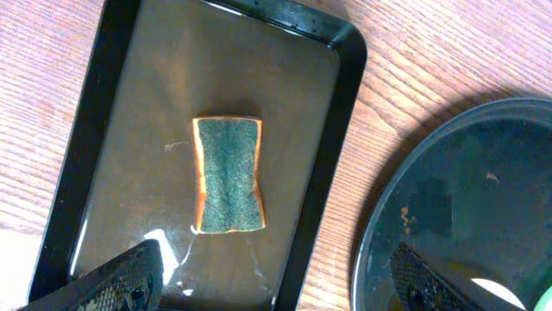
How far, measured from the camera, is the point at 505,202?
0.969 ft

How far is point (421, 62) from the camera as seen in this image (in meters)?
0.273

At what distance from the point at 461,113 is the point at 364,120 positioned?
9.1 cm

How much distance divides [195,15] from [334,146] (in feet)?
0.511

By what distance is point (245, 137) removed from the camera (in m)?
0.226

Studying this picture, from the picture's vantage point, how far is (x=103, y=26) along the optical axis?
0.602ft

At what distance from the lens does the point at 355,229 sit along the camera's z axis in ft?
0.892

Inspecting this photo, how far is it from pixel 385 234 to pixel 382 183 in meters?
0.049

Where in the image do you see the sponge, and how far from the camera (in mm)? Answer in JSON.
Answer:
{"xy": [228, 175], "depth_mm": 223}

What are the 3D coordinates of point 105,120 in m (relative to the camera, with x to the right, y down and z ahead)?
(-0.133, -0.027, 0.216)

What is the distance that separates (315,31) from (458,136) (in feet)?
0.576

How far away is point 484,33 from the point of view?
0.932 feet

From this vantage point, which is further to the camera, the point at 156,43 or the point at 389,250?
the point at 389,250

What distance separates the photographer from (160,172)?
23.1 cm

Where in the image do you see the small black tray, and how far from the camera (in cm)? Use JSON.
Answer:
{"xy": [147, 103], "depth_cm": 22.5}

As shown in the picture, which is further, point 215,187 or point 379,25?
point 379,25

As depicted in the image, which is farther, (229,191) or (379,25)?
(379,25)

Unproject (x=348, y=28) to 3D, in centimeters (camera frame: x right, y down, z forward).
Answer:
(5.5, -9.9, 21.8)

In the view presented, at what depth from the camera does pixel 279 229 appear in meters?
0.254
